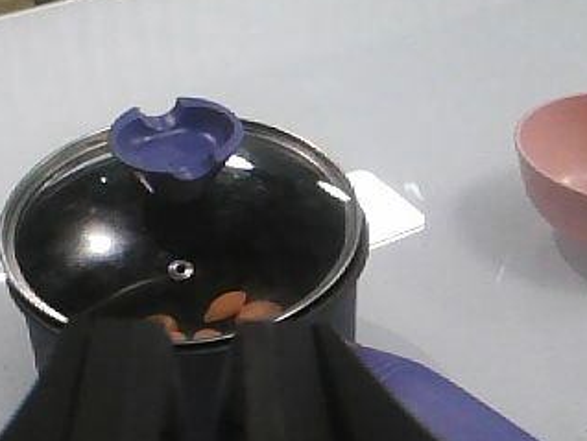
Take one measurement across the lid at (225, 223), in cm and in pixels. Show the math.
True size ≈ 16.8 cm
Endpoints: (11, 197), (361, 241)
Apparent size = sqrt((361 - 11)^2 + (241 - 197)^2) = 353 px
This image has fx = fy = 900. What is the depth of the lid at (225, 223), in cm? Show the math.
Distance = focal length * true size / apparent size = 900 * 16.8 / 353 = 42.8 cm
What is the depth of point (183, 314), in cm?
38.0
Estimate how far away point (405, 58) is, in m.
0.767
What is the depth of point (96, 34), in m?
0.860
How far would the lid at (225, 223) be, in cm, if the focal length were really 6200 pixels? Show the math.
Distance = focal length * true size / apparent size = 6200 * 16.8 / 353 = 295.1 cm
